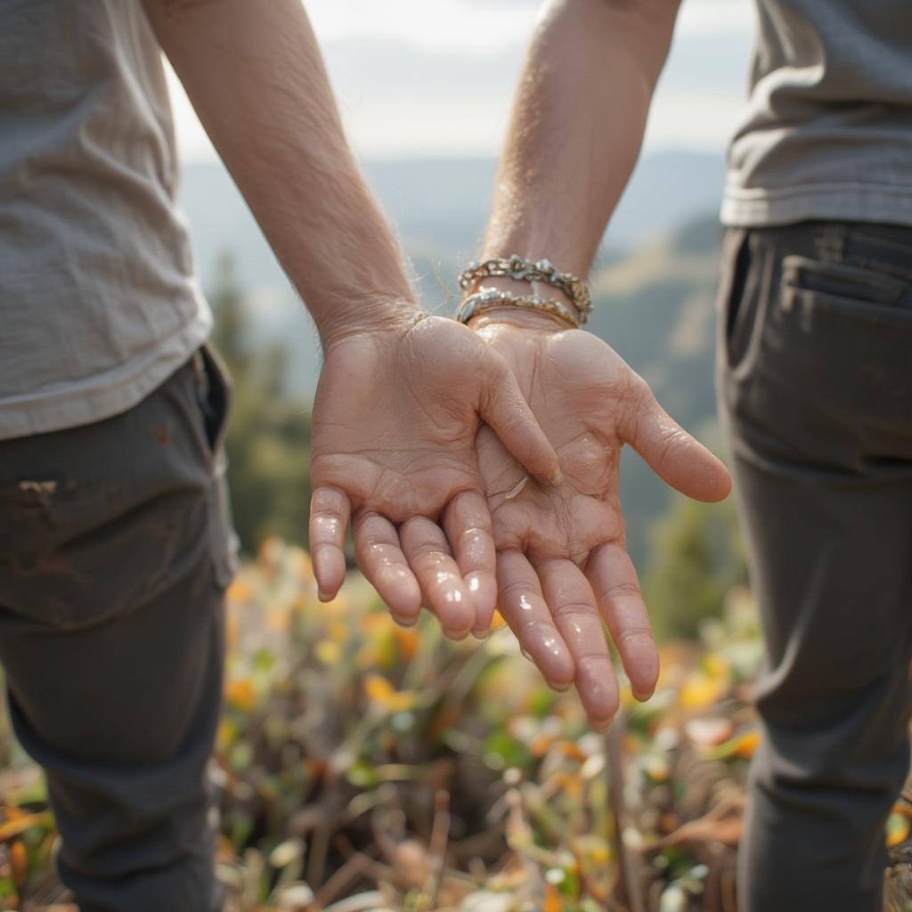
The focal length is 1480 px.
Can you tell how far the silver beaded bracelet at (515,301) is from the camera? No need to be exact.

739 millimetres

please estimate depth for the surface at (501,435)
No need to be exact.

670 millimetres

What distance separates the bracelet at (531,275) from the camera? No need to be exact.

745 millimetres

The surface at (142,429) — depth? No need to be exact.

685 millimetres

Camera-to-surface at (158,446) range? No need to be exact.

691 millimetres

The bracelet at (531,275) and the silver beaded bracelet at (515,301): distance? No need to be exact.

17 millimetres

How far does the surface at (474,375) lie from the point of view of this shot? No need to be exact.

671 millimetres

